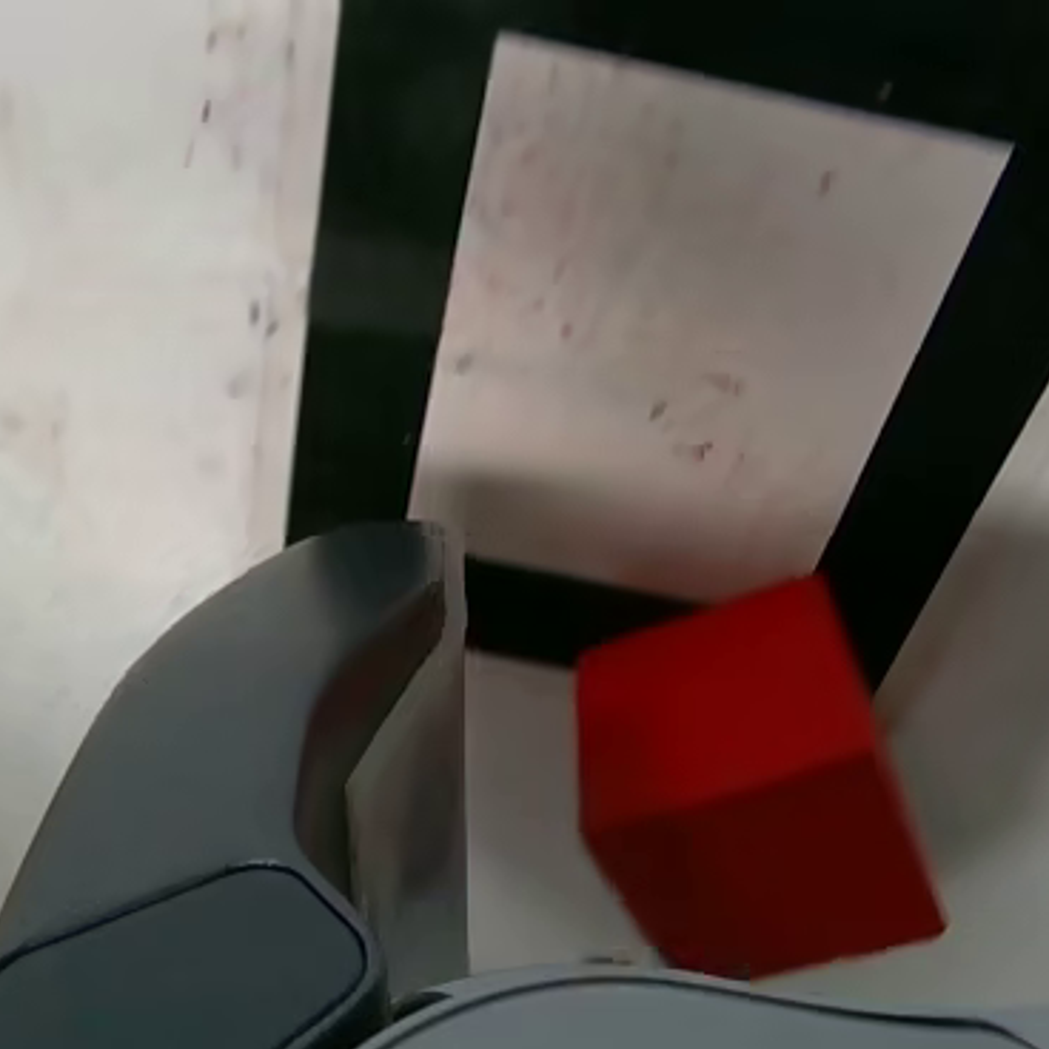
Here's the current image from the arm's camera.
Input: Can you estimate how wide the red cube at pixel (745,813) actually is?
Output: 3.7 cm
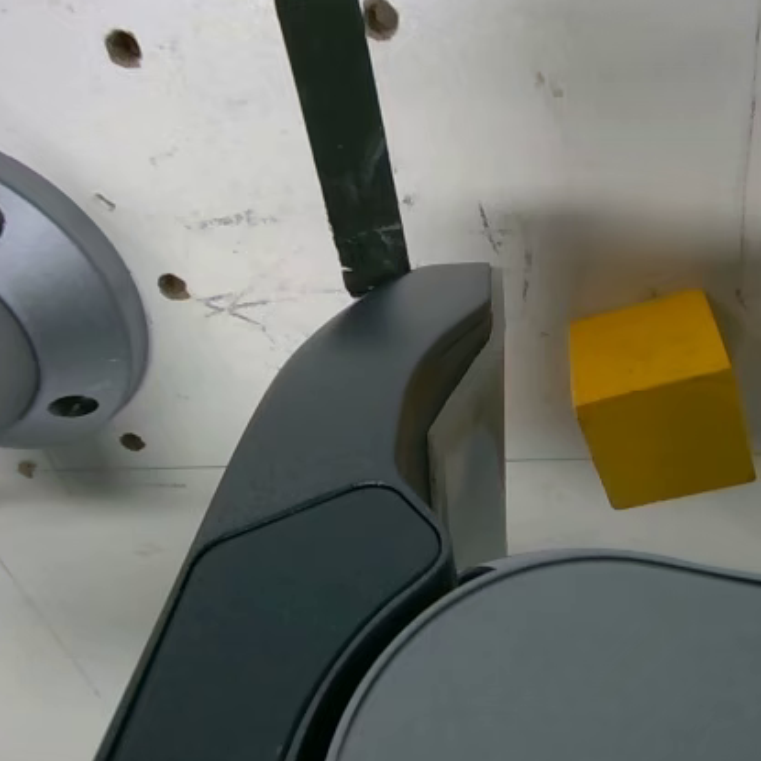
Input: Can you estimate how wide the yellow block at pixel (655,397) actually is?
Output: 3.8 cm
